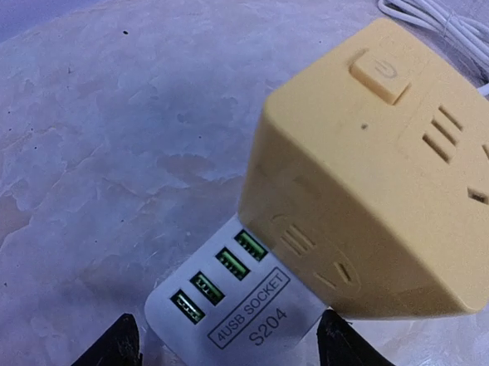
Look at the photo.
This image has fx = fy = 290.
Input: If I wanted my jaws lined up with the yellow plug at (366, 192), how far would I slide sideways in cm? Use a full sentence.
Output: Measured sideways from the fingers, the position of the yellow plug is 2.4 cm to the right.
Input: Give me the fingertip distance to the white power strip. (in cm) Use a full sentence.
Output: Right now, the white power strip is 1.0 cm from the gripper tips.
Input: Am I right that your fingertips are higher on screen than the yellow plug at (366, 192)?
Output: No.
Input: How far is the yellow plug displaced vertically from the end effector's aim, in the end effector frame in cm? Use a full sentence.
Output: The vertical component of the yellow plug's offset from the gripper axis, in the wrist image, is 6.5 cm up.
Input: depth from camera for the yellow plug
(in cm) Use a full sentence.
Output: The yellow plug appears at a camera distance of 4.7 cm.
